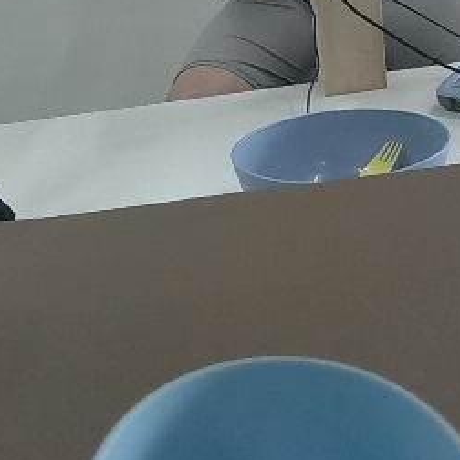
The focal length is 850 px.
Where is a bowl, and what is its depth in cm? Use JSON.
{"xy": [318, 146], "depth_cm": 84.6}
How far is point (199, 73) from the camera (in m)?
1.422
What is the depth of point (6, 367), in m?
0.478
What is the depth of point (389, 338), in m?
0.452
